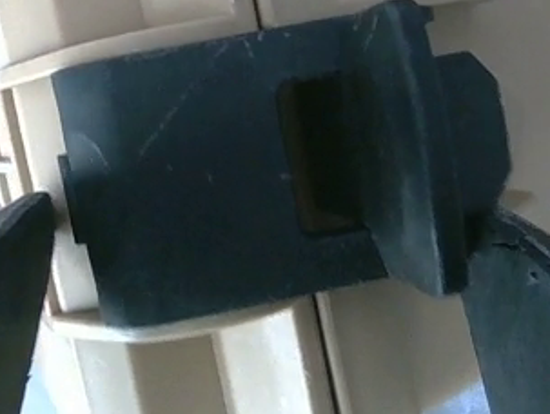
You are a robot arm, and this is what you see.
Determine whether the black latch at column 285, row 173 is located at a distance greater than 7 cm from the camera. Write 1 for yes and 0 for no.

1

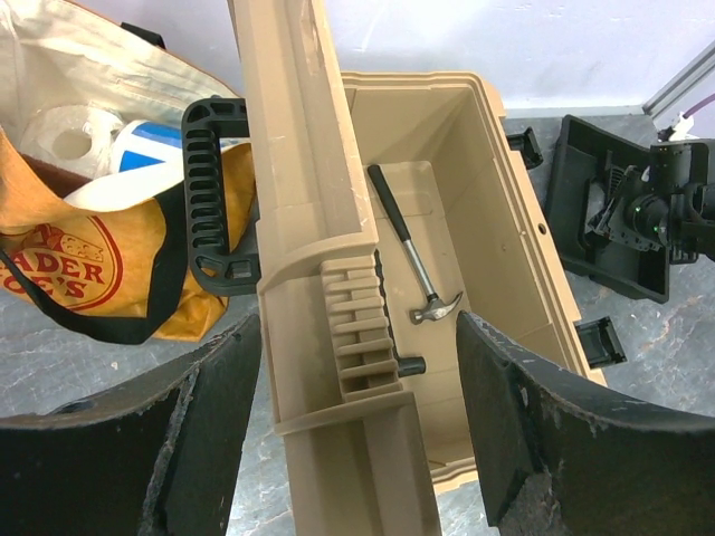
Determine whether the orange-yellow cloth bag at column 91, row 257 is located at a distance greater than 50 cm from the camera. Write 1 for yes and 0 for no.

0

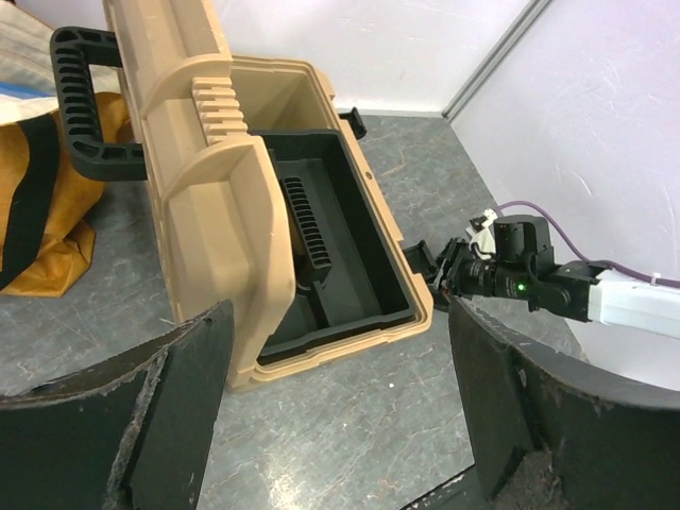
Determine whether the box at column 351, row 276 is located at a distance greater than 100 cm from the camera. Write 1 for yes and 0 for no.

0

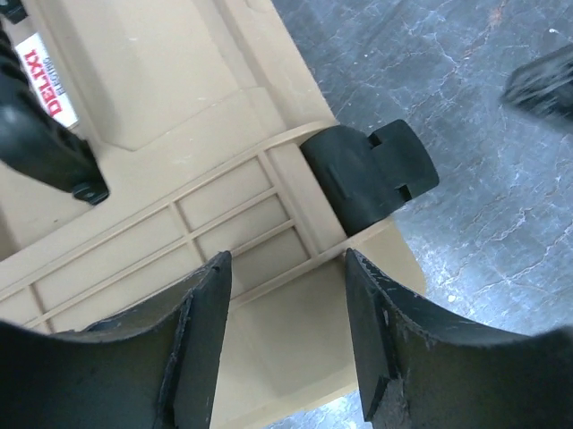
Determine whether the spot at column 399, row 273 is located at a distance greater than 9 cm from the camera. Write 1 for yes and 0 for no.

1

